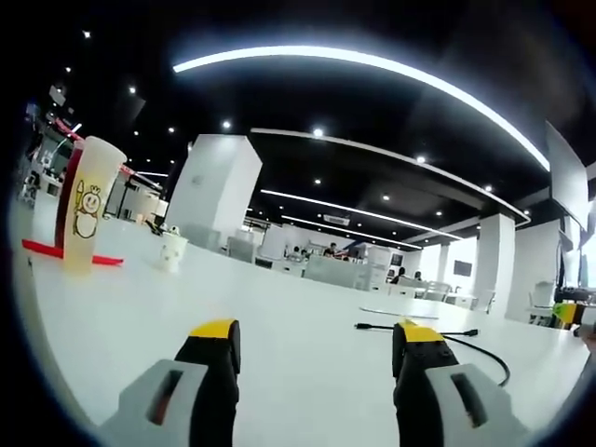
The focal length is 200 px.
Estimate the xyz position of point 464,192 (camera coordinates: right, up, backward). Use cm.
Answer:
(320.3, 77.7, -323.2)

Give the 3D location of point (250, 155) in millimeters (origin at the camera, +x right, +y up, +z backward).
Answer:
(-1151, 1319, -3264)

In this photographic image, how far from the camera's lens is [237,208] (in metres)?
3.316

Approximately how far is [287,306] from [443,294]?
284.0 cm

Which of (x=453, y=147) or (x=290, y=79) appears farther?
(x=453, y=147)

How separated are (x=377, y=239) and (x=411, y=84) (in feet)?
14.939

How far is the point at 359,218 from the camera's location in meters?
5.560

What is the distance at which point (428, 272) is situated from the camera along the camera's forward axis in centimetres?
552.1

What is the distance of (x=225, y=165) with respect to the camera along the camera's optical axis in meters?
2.779

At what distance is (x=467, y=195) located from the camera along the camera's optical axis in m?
3.260

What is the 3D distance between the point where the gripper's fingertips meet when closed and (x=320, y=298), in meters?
0.539

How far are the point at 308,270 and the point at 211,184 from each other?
2.305 meters

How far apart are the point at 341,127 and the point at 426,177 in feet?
6.352

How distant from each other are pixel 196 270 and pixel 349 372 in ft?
1.663

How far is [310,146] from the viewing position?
3.498 m

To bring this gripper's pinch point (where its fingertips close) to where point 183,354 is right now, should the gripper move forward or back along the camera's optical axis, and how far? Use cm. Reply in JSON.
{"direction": "back", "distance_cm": 5.9}

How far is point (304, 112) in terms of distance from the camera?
2.653m

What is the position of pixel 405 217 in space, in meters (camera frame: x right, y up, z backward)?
(2.681, 0.332, -5.300)

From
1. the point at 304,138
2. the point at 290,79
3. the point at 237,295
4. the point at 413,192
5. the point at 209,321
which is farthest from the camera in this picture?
the point at 413,192

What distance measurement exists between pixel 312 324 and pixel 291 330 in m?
0.064

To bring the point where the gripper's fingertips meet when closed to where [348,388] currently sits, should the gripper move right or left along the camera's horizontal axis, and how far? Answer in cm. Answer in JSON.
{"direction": "right", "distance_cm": 3.7}

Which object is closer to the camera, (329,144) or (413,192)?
(329,144)

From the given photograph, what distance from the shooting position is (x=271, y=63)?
1785 mm

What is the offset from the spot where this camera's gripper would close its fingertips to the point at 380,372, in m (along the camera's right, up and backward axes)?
(0.083, -0.122, -0.057)

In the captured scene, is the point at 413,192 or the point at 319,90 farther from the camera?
the point at 413,192

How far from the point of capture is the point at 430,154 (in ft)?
8.955

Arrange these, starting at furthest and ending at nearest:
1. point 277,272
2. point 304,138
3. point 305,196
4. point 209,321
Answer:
point 305,196
point 304,138
point 277,272
point 209,321
